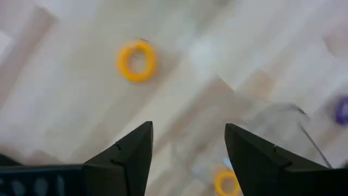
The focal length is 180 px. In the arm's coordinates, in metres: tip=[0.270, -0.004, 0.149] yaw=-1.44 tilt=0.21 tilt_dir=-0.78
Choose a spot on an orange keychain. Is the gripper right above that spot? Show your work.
Orange keychain: at (137, 61)
Where the gripper would land: (164, 88)
Offset right in the image ≈ -0.039 m
Offset up in the image ≈ 0.041 m
Image right, in the arm's axes = (cos(yaw), sin(yaw)) = (cos(-1.44), sin(-1.44)) = (0.130, -0.991)
Image up, in the arm's axes = (-sin(yaw), cos(yaw)) = (0.991, 0.130)
Move = offset right × image right + offset up × image up = -0.039 × (0.130, -0.991) + 0.041 × (0.991, 0.130) = (0.036, 0.044) m
New position = tip + move = (0.270, -0.004) + (0.036, 0.044) = (0.306, 0.040) m
Distance to move = √(0.036² + 0.044²) = 0.057 m
Lined up (within 0.02 m)? 0.057 ≥ 0.02, so no
